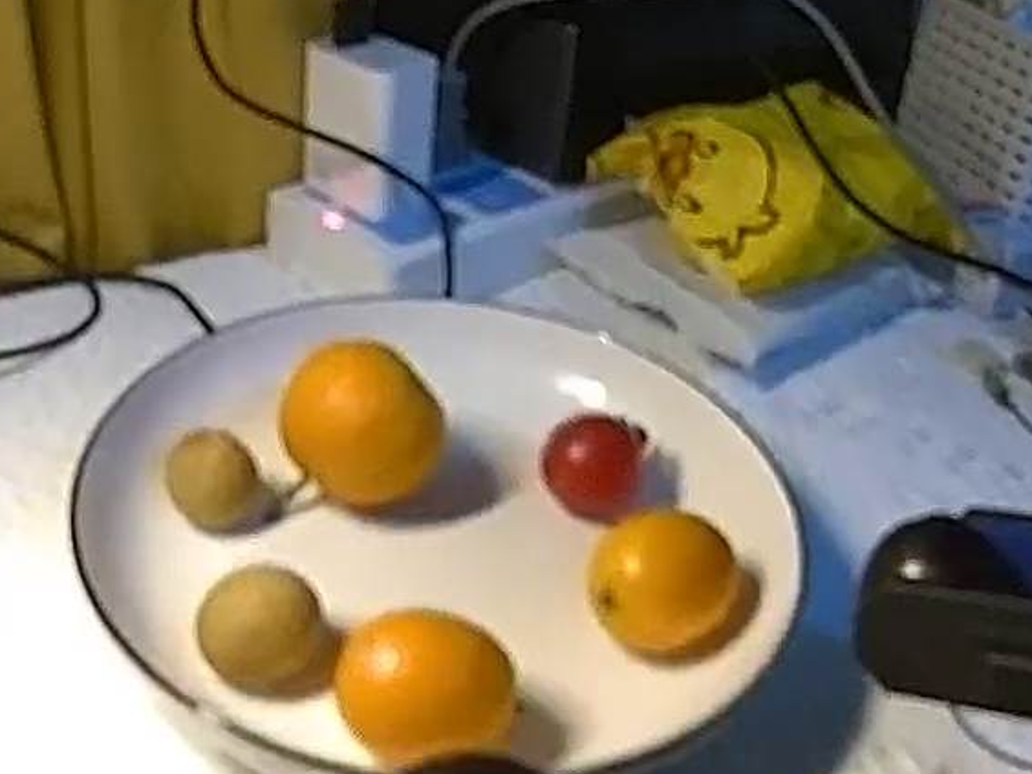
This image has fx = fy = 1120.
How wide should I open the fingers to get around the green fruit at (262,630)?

Approximately 2.7 cm

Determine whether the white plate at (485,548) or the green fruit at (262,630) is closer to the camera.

The green fruit

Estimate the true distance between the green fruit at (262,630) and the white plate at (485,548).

Approximately 7.6 cm

